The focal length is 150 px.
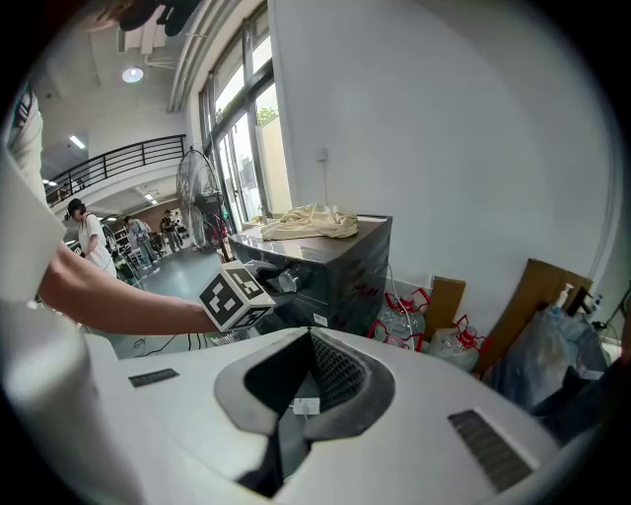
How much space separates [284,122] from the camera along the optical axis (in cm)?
98.6

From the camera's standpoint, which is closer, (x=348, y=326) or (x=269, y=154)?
(x=348, y=326)

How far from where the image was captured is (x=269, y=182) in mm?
1926

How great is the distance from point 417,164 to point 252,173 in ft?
7.128

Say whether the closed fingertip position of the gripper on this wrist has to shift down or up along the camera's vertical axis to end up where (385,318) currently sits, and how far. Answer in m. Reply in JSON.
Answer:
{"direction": "down", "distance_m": 0.245}

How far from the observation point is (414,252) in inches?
32.04

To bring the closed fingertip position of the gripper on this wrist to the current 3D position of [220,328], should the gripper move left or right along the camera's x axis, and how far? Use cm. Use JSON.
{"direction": "left", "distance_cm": 11.3}

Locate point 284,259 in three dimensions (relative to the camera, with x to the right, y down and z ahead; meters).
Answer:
(-0.070, 0.013, 0.359)

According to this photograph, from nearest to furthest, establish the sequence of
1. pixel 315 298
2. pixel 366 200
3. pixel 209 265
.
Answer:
pixel 315 298 → pixel 366 200 → pixel 209 265

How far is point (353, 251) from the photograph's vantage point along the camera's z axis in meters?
0.356

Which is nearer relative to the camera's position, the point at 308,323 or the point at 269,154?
the point at 308,323

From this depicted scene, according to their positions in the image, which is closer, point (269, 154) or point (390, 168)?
point (390, 168)

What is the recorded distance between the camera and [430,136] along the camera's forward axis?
0.505 m

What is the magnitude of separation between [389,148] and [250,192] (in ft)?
7.230

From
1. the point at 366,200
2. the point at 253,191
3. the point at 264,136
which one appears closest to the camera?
the point at 366,200

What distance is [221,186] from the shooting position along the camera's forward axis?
9.243 ft

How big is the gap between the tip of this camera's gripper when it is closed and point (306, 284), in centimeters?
23.4

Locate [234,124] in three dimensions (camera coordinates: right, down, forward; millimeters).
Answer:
(-1308, -2161, 1830)

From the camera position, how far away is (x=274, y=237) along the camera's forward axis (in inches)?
19.36

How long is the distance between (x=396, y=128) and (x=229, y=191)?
3.112 meters

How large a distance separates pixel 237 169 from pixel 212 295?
9.403 feet

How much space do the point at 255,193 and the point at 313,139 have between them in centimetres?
155.7

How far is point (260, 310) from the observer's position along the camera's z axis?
0.641ft

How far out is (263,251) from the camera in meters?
0.414

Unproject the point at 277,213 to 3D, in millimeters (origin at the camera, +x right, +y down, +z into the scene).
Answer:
(-514, -598, 2091)

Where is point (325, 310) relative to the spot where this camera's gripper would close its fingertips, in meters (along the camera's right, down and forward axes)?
(0.037, 0.075, 0.222)

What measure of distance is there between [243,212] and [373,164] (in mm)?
2540
